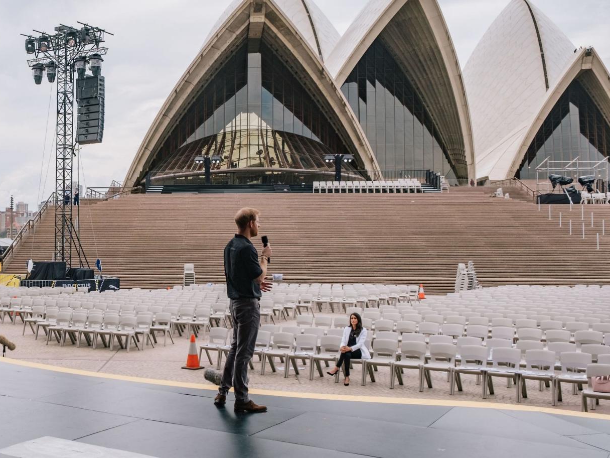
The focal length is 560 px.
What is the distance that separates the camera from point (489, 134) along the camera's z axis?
216 ft

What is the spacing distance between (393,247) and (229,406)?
2254cm

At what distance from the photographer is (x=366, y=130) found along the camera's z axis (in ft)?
176

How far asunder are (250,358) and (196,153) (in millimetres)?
47762

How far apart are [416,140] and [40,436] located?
5424 centimetres

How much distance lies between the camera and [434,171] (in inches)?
2174

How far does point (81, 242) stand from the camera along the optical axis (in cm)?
2847

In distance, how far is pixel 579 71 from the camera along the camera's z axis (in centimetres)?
5293

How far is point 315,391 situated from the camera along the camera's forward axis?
767 cm

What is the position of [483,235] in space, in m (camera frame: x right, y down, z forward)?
(8.81, 0.33, 27.49)

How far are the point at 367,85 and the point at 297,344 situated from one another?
49052 millimetres

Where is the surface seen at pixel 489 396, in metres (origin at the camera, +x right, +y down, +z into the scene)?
(2.56, 2.32, 7.71)

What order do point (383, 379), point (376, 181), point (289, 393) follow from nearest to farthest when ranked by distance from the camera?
1. point (289, 393)
2. point (383, 379)
3. point (376, 181)

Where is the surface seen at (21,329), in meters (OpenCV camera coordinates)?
(-6.70, 2.38, 13.15)

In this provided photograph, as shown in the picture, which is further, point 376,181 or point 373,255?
point 376,181

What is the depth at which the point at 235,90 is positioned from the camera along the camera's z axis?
2116 inches

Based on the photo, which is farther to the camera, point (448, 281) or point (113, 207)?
point (113, 207)

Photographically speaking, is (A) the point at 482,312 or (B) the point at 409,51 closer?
(A) the point at 482,312

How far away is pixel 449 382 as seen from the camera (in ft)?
26.9

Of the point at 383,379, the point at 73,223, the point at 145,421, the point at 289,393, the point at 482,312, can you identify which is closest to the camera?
the point at 145,421

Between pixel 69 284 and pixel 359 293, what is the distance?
11367 millimetres

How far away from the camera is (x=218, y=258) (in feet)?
86.0

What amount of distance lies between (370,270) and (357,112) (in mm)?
32747
